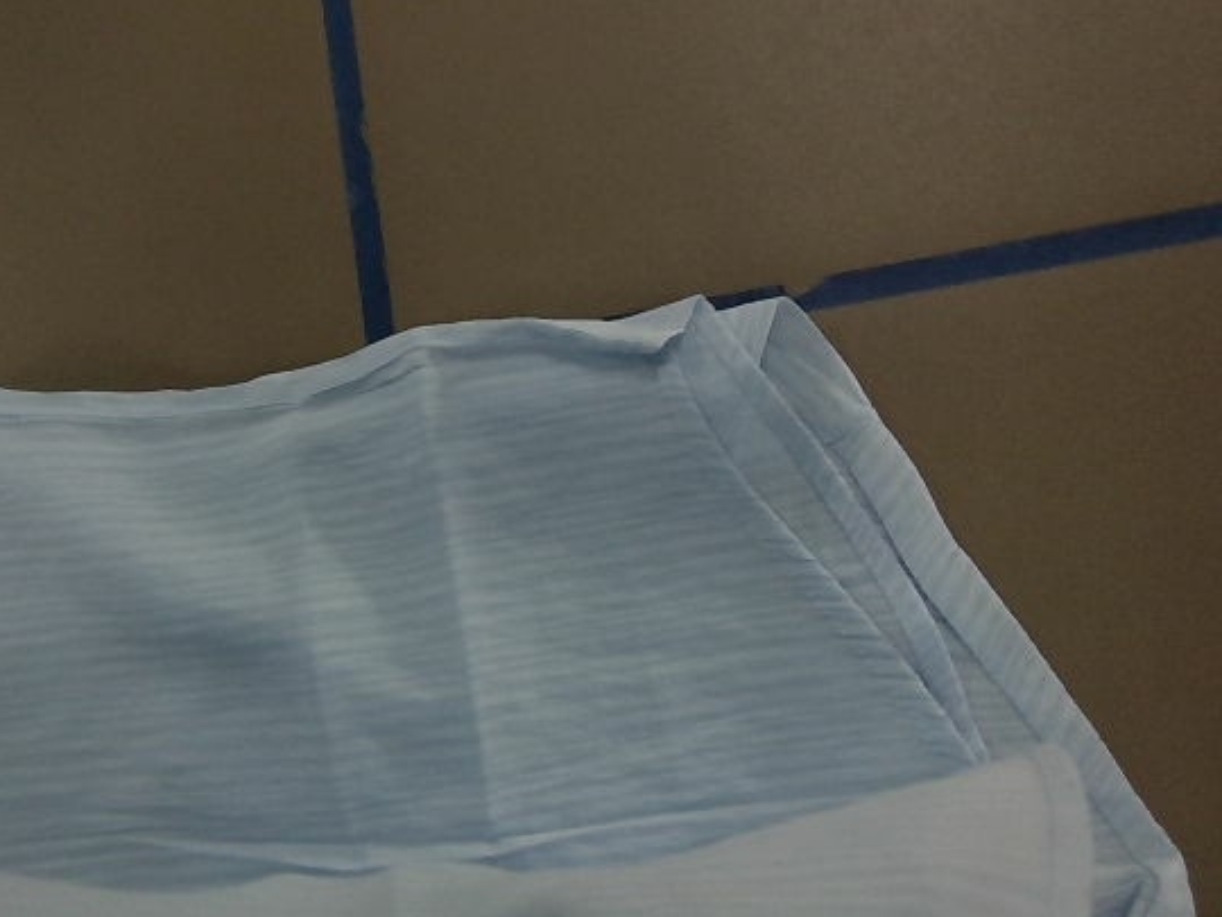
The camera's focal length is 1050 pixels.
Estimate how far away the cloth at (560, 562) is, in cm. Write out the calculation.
Actual size ≈ 15.9 cm
Endpoints: (524, 868), (589, 322)
Size in the image = √((589 − 524)² + (868 − 322)²) = 550 px
Depth = focal length × actual size ÷ size in the image = 1050 × 15.9 ÷ 550 = 30.4 cm
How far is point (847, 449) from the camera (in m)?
0.299
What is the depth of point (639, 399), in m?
0.313
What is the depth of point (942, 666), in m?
0.283
